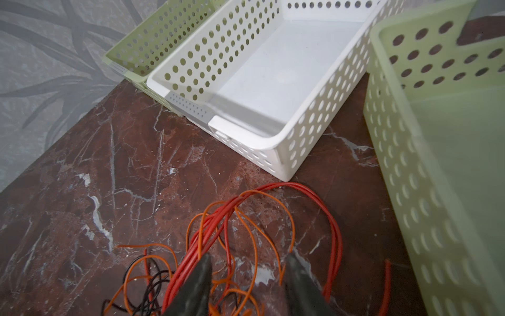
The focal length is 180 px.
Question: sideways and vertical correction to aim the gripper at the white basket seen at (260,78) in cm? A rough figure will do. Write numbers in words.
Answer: Right: three centimetres, then up: seven centimetres.

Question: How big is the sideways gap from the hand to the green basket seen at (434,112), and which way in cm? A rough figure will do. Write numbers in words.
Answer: Right: eighteen centimetres.

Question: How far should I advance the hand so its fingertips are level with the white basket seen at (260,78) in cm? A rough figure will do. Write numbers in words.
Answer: Twenty-four centimetres.

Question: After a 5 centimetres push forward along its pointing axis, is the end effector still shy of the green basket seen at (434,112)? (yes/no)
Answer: Yes.

